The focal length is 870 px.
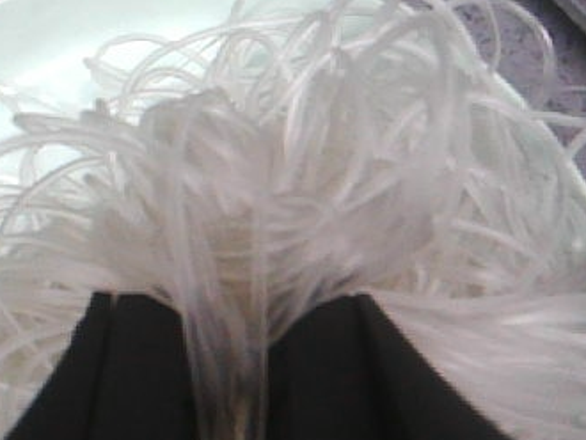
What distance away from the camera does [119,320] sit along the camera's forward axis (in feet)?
0.35

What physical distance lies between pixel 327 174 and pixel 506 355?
37 millimetres

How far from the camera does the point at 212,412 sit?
10.8 centimetres

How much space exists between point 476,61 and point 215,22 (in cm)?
6.6

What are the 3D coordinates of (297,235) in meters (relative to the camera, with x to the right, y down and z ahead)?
(0.001, 0.002, 0.121)

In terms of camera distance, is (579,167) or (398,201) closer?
(398,201)

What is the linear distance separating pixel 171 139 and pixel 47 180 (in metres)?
0.04

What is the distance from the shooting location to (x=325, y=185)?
129mm

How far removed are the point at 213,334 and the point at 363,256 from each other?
2.7 cm

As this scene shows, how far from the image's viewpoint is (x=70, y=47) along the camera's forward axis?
210mm

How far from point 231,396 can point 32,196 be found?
6.5cm

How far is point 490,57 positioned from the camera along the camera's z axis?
21.6cm

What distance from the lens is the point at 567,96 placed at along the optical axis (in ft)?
0.71

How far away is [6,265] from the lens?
5.90 inches

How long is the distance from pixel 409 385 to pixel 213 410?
2.8 centimetres

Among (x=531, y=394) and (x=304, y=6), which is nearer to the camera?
(x=531, y=394)

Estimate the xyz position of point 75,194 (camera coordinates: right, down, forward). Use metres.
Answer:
(-0.037, -0.004, 0.146)

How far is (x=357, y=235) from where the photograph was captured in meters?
0.13

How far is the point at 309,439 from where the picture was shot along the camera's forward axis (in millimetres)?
89

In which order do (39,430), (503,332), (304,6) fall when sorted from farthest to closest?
(304,6) → (503,332) → (39,430)

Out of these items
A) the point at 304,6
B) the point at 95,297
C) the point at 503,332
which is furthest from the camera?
the point at 304,6

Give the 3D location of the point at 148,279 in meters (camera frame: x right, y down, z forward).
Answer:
(-0.020, 0.008, 0.119)

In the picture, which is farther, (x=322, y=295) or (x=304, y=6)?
(x=304, y=6)
